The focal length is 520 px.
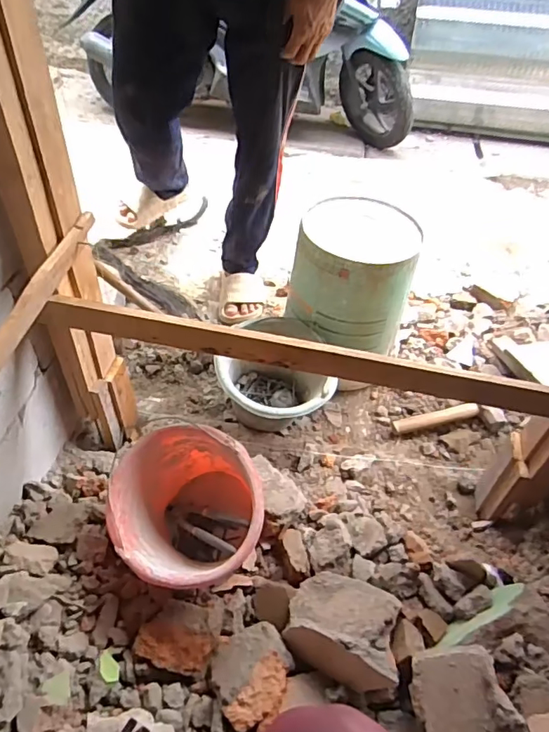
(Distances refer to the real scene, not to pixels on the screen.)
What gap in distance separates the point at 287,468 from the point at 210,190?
1.234 meters

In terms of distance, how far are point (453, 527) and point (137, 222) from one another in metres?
1.267

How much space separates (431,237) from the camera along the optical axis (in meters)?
2.257

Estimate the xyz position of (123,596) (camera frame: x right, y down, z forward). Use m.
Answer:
(-0.246, 0.374, 0.840)

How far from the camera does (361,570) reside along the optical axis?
0.919 meters

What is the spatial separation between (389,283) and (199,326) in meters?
0.486

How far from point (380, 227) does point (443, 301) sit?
55.4 cm

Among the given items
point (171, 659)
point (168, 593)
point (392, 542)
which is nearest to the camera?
point (171, 659)

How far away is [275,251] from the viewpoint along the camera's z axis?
174.4cm

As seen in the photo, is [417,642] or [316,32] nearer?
[417,642]

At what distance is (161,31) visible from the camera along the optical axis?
1.090 meters

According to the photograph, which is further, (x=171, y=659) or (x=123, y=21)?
(x=123, y=21)

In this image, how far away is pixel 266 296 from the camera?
5.068ft

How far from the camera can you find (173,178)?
1.571 m

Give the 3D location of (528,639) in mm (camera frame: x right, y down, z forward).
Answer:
(375, 403, 761)

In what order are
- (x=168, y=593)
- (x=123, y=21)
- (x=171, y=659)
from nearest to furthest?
(x=171, y=659) < (x=168, y=593) < (x=123, y=21)

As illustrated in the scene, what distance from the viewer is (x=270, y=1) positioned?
3.197ft

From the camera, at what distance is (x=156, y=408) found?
123.1 centimetres

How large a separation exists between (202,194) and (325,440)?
114.8cm

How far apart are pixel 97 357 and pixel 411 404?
74.5cm

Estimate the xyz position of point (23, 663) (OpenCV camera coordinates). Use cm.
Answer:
(-34.8, 41.2, 71.5)

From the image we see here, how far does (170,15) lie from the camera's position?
106.7 centimetres

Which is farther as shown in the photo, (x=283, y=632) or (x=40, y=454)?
(x=40, y=454)
